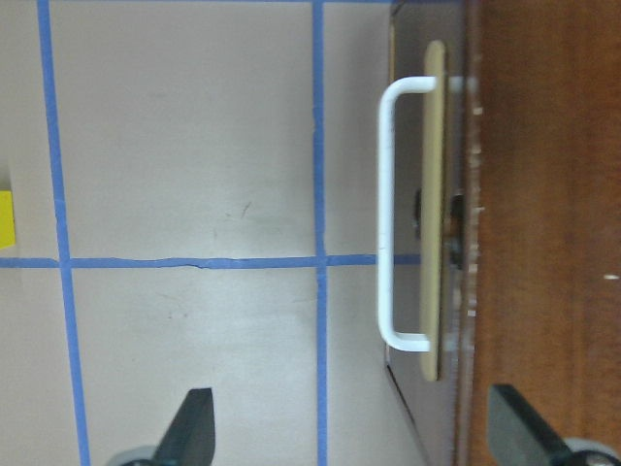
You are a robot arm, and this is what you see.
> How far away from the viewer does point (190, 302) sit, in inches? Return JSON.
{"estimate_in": 17.2}
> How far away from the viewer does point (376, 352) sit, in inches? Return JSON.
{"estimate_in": 17.8}
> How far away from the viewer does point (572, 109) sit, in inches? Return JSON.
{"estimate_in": 8.3}
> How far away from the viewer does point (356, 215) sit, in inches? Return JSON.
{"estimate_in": 16.9}
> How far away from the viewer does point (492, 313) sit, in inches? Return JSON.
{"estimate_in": 8.8}
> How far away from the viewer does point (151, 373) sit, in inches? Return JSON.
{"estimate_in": 17.6}
